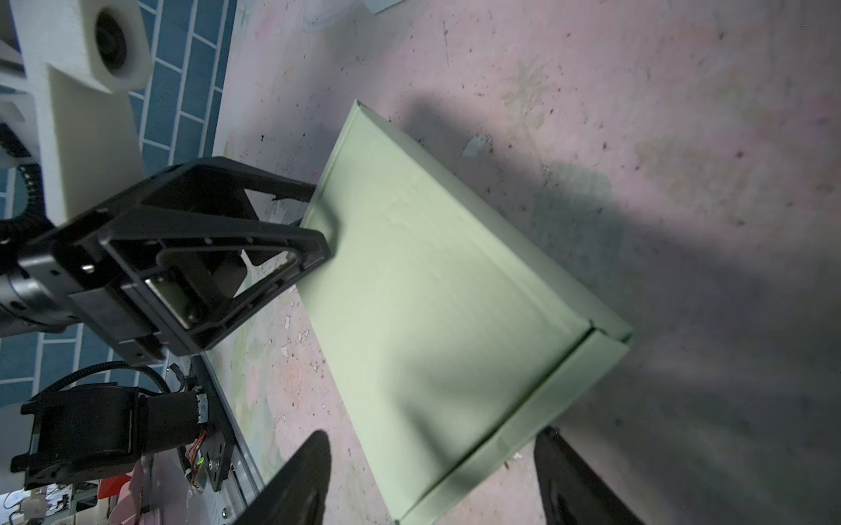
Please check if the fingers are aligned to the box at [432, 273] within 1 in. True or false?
False.
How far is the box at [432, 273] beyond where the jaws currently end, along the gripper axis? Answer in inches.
1.4 in.
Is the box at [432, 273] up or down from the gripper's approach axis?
Up.
